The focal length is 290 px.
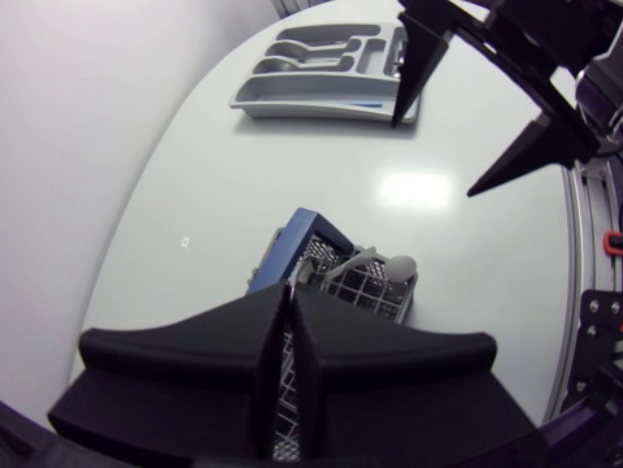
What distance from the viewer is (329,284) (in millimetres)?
262

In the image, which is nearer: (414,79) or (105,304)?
(414,79)

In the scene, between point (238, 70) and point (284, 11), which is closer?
point (238, 70)

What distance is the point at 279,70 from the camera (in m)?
0.580

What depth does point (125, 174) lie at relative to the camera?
0.620 m

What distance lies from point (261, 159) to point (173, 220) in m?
0.217

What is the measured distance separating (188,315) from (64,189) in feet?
1.340

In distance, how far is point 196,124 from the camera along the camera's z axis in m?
0.643

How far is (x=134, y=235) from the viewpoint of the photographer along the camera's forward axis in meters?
0.568

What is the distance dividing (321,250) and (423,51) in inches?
7.60

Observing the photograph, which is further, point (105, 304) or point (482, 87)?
point (105, 304)

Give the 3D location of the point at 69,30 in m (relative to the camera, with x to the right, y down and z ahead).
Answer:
(-0.530, -0.443, 0.361)

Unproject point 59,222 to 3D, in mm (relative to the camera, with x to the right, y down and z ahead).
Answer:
(-552, -12, 472)

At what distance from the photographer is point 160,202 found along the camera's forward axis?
57.7 centimetres

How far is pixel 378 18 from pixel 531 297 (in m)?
0.695

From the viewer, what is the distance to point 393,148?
43.1cm

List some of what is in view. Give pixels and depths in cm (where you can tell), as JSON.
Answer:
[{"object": "tray", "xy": [261, 95]}, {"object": "basket", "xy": [279, 247], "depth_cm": 18.4}]

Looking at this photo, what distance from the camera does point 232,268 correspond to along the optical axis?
0.448m
